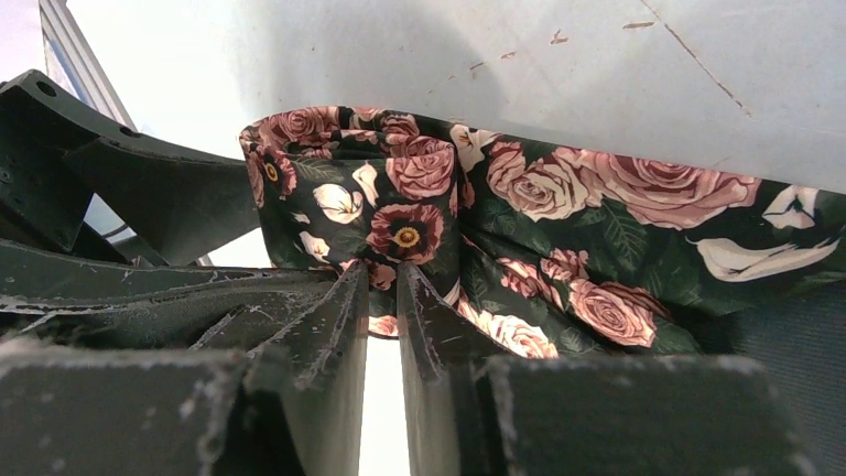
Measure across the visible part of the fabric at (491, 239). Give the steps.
Actual size: about 14.3 cm
Edge pixels: (256, 201), (800, 291)
Size in pixels = sqrt((800 - 256)^2 + (291 - 201)^2) = 551 px
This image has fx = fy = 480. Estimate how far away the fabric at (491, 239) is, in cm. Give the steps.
Distance from the camera = focal length * actual size / size in pixels = 480 * 14.3 / 551 = 12.5 cm
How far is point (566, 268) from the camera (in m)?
0.136
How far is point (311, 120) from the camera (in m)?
0.176
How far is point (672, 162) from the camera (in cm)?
11.3
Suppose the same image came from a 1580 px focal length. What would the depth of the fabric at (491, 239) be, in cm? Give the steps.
Distance from the camera = focal length * actual size / size in pixels = 1580 * 14.3 / 551 = 41.0 cm
